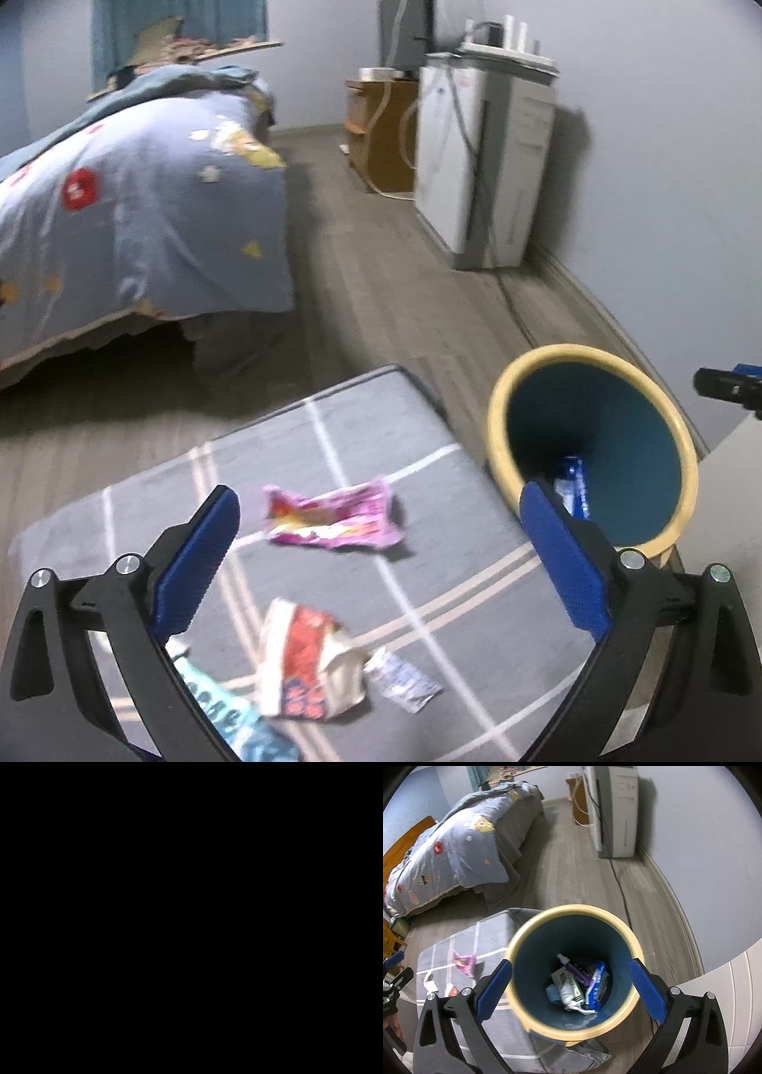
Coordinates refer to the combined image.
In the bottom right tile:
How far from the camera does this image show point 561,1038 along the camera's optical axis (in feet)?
0.56

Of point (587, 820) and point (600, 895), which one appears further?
point (587, 820)

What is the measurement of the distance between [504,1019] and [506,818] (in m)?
0.96

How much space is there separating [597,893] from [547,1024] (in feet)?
1.91

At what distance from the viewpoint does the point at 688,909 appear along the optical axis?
423 mm

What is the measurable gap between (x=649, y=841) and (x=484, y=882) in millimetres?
866

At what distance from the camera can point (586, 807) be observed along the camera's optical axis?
101.4 cm

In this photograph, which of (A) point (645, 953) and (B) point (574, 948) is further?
(A) point (645, 953)

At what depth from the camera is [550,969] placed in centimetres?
42.6

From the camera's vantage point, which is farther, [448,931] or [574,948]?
[448,931]

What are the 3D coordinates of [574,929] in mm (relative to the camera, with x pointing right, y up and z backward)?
(10, -18, -342)

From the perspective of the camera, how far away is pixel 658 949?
47.5cm

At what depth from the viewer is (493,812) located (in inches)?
19.14

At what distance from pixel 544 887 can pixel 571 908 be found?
0.49 m

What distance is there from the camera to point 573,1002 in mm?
348

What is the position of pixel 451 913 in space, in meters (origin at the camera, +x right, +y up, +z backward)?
(-0.870, 0.061, -0.799)

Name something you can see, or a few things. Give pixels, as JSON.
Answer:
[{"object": "ottoman", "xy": [442, 955]}]

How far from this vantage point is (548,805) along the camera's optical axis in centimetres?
201.0
